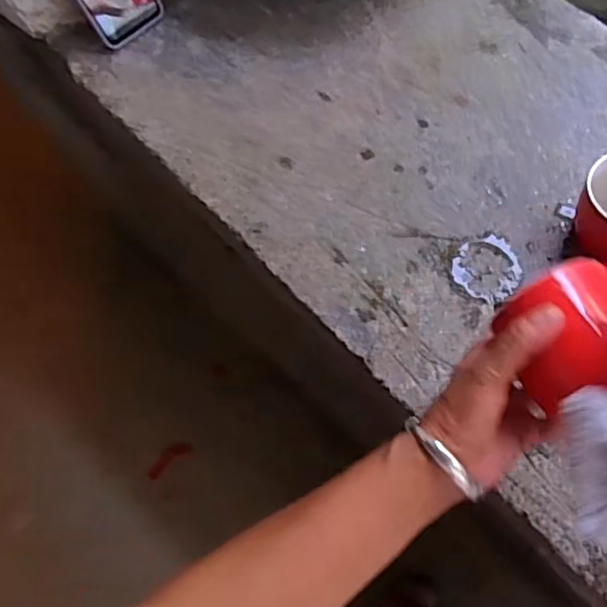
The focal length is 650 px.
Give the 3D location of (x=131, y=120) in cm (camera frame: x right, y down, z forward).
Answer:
(-17.5, -19.4, 70.6)

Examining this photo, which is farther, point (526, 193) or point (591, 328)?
point (526, 193)

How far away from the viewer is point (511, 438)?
1.280 feet

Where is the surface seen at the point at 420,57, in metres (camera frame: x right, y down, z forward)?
(0.132, -0.276, 0.695)

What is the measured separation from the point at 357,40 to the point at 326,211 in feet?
0.77

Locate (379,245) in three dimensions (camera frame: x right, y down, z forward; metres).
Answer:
(0.074, -0.056, 0.607)

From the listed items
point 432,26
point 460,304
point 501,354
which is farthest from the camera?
point 432,26

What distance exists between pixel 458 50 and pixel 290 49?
0.19 metres

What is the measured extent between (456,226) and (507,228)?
4.9cm

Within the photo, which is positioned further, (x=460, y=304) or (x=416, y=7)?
(x=416, y=7)

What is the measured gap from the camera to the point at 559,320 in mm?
344

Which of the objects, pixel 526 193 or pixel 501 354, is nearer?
pixel 501 354

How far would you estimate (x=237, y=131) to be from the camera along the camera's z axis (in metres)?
0.69

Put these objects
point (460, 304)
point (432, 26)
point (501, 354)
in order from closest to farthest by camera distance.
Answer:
point (501, 354) → point (460, 304) → point (432, 26)

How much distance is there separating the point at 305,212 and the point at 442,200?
5.31 inches

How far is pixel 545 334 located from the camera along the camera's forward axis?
0.34 m

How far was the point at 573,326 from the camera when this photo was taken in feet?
1.17

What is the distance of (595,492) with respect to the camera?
29.9 centimetres

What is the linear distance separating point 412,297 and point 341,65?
29.1cm

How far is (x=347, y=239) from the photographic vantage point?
2.005ft

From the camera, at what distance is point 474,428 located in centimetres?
35.8

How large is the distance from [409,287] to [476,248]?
0.245 ft

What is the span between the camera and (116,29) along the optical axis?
28.96 inches
